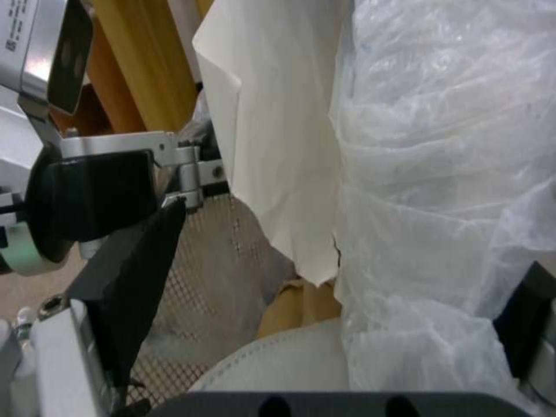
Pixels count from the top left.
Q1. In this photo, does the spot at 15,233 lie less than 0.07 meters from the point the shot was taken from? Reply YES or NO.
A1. NO

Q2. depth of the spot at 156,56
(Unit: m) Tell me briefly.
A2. 1.34 meters.

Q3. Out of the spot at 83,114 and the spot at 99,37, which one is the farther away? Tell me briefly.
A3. Farther: the spot at 83,114

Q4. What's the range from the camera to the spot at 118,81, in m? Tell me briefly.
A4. Roughly 1.28 meters.

